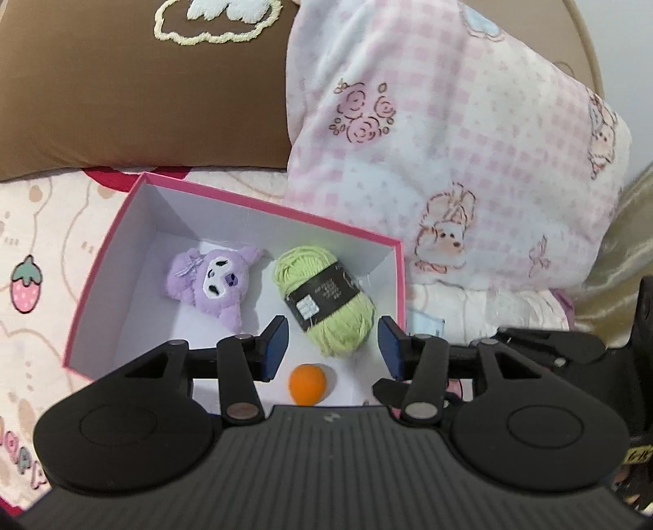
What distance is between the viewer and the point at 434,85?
0.282 meters

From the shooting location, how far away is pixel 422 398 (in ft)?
0.212

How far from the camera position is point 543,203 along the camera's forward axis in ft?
1.265

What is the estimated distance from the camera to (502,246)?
412mm

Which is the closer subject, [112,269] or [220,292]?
[112,269]

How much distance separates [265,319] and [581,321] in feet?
3.204

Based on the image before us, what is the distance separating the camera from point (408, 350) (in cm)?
10.3

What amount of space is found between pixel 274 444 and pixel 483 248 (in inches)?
17.07

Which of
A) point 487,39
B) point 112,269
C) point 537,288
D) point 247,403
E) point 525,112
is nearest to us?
point 247,403

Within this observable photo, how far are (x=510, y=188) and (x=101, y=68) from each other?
571 millimetres

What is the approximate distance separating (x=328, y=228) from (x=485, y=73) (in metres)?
0.269

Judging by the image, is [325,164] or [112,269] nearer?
[112,269]

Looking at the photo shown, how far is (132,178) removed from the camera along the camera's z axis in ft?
1.180

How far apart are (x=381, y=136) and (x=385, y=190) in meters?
0.064

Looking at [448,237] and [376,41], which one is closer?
[376,41]

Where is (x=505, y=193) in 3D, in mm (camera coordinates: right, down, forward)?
(246, -82, 373)

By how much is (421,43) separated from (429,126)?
0.315 ft

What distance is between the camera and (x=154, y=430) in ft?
0.157

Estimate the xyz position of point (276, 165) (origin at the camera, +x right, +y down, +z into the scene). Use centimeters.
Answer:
(-7.6, -12.2, 41.7)

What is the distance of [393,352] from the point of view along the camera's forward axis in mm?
109

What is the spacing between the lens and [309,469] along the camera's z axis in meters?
0.045

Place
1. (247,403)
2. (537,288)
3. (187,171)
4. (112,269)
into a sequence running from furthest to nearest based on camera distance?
(537,288) > (187,171) > (112,269) > (247,403)

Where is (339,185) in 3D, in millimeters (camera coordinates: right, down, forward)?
(10, -74, 339)
